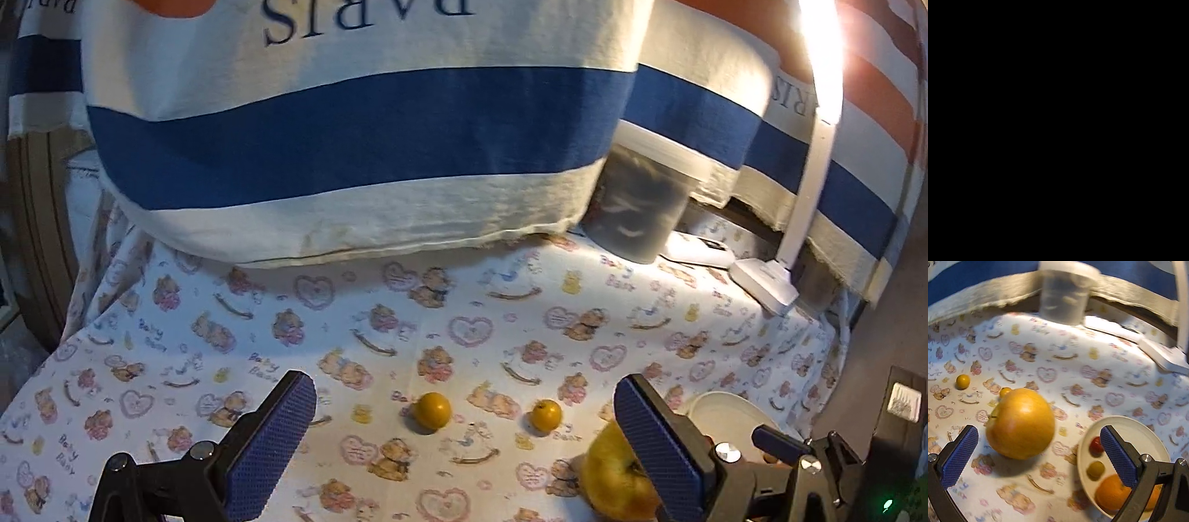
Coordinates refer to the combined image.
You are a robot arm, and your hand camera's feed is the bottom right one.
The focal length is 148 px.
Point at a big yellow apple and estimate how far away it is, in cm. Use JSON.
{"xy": [1020, 423], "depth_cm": 14.0}
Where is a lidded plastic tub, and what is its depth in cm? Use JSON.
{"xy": [1066, 293], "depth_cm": 19.6}
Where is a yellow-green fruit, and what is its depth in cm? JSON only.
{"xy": [1095, 469], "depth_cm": 16.0}
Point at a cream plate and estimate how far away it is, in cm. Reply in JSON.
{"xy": [1152, 438], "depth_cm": 20.9}
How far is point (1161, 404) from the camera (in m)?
0.208
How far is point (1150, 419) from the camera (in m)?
0.231
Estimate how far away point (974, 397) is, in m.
0.258
